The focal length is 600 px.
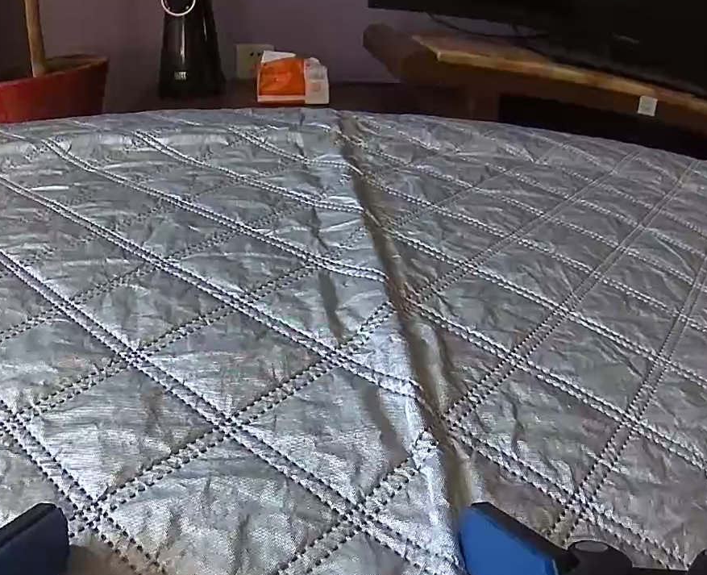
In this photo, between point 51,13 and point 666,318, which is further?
point 51,13

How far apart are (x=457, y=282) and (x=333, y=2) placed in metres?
1.17

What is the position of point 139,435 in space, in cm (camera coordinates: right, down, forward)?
(-6.5, 4.5, 17.1)

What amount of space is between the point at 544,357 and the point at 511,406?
38 mm

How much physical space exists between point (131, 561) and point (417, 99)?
110.9 cm

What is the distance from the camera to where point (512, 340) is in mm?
235

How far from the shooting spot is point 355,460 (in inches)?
6.77

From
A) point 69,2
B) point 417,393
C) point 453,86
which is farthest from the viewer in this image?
point 69,2

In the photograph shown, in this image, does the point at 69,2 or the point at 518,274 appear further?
the point at 69,2

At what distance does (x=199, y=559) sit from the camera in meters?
0.14

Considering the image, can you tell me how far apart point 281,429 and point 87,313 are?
102 millimetres

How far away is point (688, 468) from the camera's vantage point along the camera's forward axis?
0.592 ft

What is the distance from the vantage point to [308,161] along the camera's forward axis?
1.295 ft

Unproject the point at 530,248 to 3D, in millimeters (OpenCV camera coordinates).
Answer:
(94, -22, 309)

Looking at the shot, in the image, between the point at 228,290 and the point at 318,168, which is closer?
the point at 228,290

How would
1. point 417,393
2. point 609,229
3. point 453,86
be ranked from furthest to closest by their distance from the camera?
point 453,86
point 609,229
point 417,393

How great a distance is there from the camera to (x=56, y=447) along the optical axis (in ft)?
0.53

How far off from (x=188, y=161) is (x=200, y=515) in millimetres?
288

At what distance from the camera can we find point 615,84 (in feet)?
3.18

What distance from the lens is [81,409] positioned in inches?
7.03

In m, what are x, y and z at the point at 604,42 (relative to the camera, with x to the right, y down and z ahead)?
(0.520, -0.506, 1.075)

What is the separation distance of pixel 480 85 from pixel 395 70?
0.479 ft

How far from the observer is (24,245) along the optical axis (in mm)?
273
